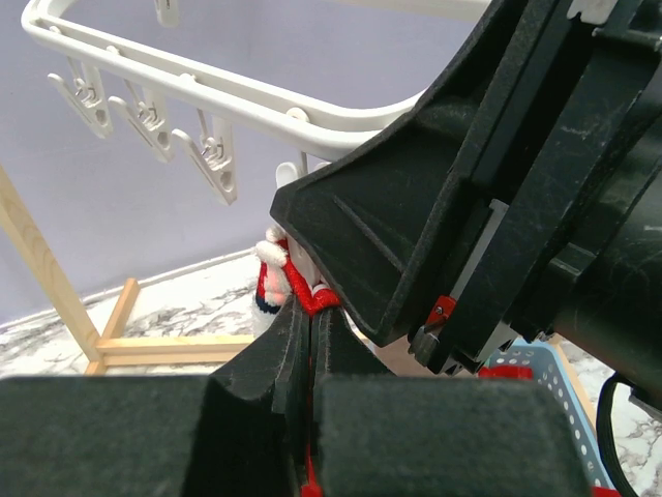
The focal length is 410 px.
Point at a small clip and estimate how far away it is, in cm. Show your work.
Location: (214, 161)
Opposite edges: (198, 168), (232, 144)
Apparent size = √((232 - 198)² + (168 - 144)²) = 42 px
Physical size ≈ 2.1 cm
Distance from the camera = focal length × physical size / apparent size = 410 × 2.1 / 42 = 20.5 cm
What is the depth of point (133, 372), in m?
0.518
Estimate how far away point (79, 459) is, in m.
0.030
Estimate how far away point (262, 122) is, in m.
0.159
